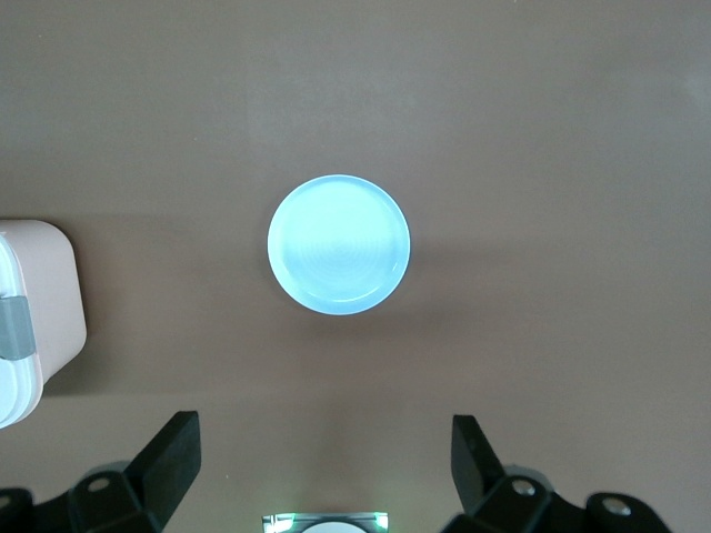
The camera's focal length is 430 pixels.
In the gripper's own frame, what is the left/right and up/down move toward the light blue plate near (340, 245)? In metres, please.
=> left 0.009m, then up 0.041m
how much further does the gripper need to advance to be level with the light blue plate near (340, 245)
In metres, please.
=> 0.416m
